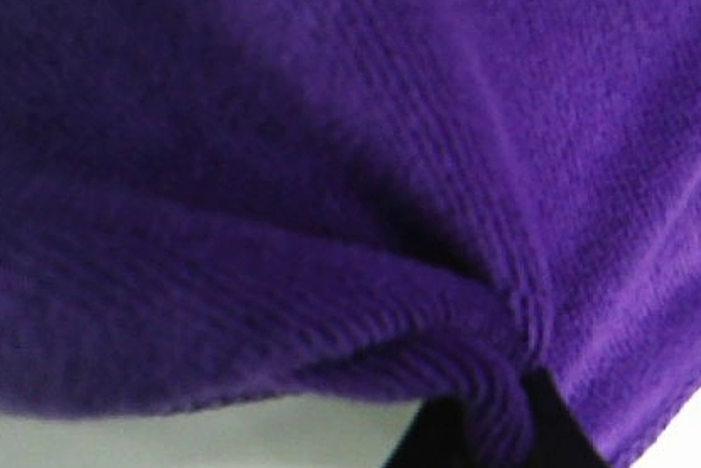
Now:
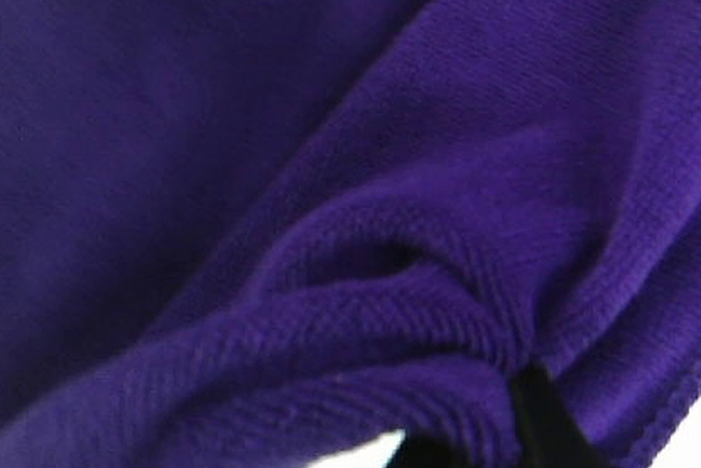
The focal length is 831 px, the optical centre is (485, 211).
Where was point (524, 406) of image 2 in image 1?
on the gripper
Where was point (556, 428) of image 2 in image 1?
on the gripper
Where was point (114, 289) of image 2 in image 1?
out of view
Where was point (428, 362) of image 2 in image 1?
moved
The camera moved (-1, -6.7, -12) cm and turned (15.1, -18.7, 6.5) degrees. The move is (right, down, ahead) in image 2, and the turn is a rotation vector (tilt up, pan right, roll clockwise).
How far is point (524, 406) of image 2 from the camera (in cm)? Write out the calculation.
Match in image 1: it moves with the camera, so can't triangulate
Estimated depth: about 10.3 cm
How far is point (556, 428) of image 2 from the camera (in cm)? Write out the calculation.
Match in image 1: it moves with the camera, so can't triangulate
Estimated depth: about 9.8 cm
